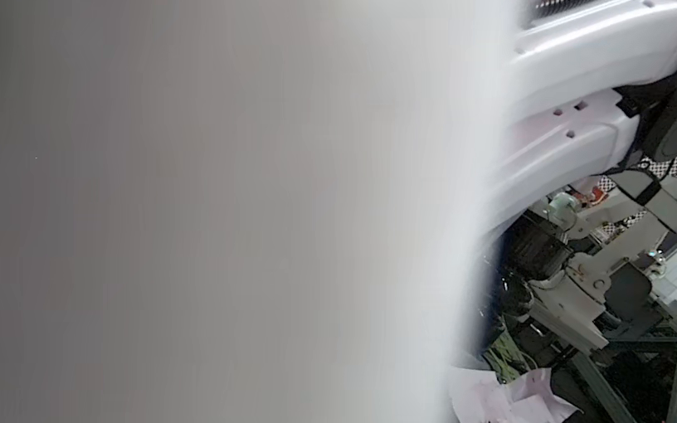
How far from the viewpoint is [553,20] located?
0.354m

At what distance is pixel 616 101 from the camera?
1.419ft

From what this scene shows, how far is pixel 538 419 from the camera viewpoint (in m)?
0.723

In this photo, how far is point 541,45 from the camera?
34.3cm

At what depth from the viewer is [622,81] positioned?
0.394 metres

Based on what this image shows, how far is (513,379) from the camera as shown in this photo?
84.5 centimetres

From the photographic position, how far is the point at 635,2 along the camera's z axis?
374 mm

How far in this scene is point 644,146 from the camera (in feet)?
1.490
